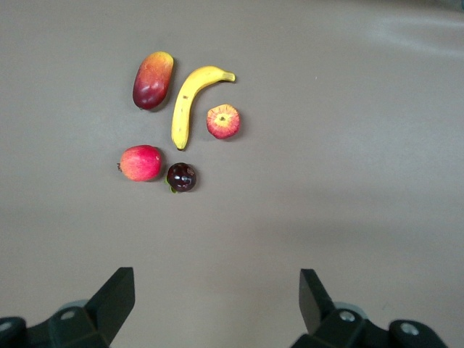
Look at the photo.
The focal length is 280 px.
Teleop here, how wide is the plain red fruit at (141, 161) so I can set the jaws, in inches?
3.1 inches, roughly.
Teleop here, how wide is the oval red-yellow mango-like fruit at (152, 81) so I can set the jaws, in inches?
2.5 inches, roughly.
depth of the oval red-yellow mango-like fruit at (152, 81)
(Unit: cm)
Maybe 54.5 centimeters.
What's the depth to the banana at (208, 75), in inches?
I'd say 22.2 inches.
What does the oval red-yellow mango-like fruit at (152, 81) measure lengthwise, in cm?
About 11.8 centimeters.
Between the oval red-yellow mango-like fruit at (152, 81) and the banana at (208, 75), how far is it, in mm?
Estimated: 110 millimeters.
